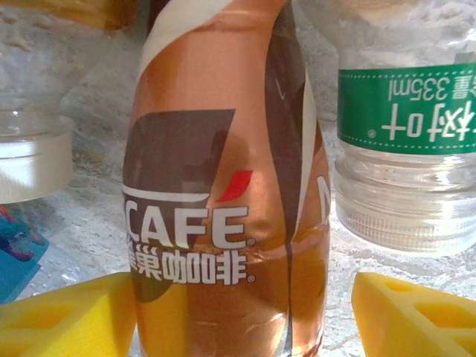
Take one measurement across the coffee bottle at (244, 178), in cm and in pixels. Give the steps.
Physical span: about 5.0 cm
Endpoints: (123, 178), (329, 178)
Span in pixels = 329 - 123 = 206 px
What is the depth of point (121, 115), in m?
0.108
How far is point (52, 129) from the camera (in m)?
0.077
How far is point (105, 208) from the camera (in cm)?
12.2
